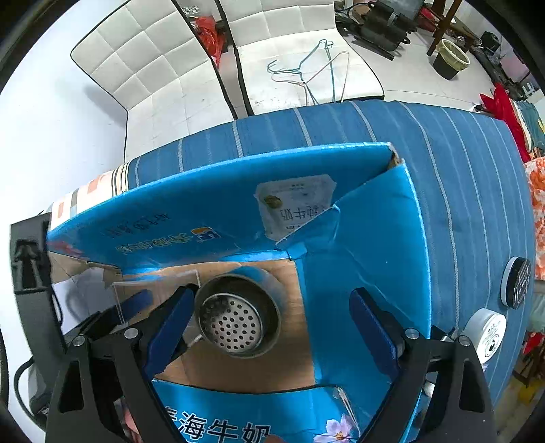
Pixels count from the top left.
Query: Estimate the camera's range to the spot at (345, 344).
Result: ~129 millimeters
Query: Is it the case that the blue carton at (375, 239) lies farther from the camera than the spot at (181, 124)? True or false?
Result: false
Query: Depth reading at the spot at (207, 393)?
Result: ~183 millimeters
